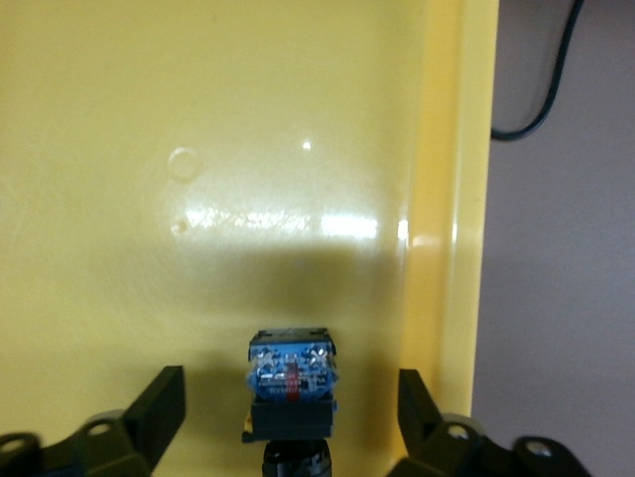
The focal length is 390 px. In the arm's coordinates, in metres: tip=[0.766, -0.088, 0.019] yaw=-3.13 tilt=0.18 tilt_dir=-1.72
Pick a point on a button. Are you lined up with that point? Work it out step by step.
Button: pixel (291, 384)
Going straight down, the gripper lands at: (294, 380)
Offset right in the image ≈ -0.001 m
Offset up in the image ≈ 0.002 m
Image right, in the arm's axes = (cos(yaw), sin(yaw)) = (cos(-3.13), sin(-3.13)) = (-1.000, -0.012)
Image up, in the arm's axes = (-sin(yaw), cos(yaw)) = (0.012, -1.000)
Move = offset right × image right + offset up × image up = -0.001 × (-1.000, -0.012) + 0.002 × (0.012, -1.000) = (0.001, -0.002) m
Goal = tip + move = (0.766, -0.088) + (0.001, -0.002) = (0.767, -0.090) m
Length of the move = √(0.001² + (-0.002)²) = 0.002 m
Lined up (within 0.02 m)? 0.002 < 0.02, so yes
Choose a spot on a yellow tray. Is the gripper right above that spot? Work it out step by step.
Yellow tray: pixel (249, 149)
Going straight down, the gripper lands at: (294, 380)
Offset right in the image ≈ -0.021 m
Offset up in the image ≈ 0.104 m
Image right, in the arm's axes = (cos(yaw), sin(yaw)) = (cos(-3.13), sin(-3.13)) = (-1.000, -0.012)
Image up, in the arm's axes = (-sin(yaw), cos(yaw)) = (0.012, -1.000)
Move = offset right × image right + offset up × image up = -0.021 × (-1.000, -0.012) + 0.104 × (0.012, -1.000) = (0.022, -0.104) m
Goal = tip + move = (0.766, -0.088) + (0.022, -0.104) = (0.788, -0.192) m
Length of the move = √(0.022² + (-0.104)²) = 0.106 m
Lined up (within 0.02 m)? 0.106 ≥ 0.02, so no
